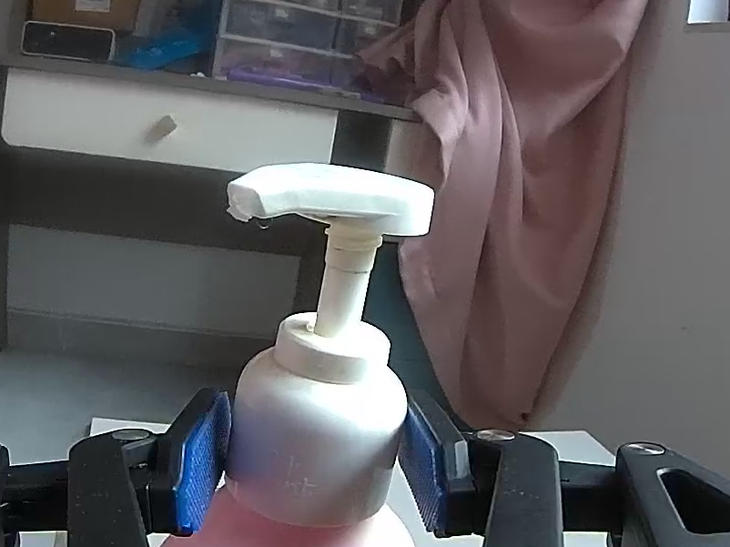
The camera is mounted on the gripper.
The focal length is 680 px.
**narrower than 0.07 metres, the white drawer @ (83, 115)?**
No.

**Which of these two is further from the camera: the bottle @ (300, 518), the white drawer @ (83, 115)?**
white drawer

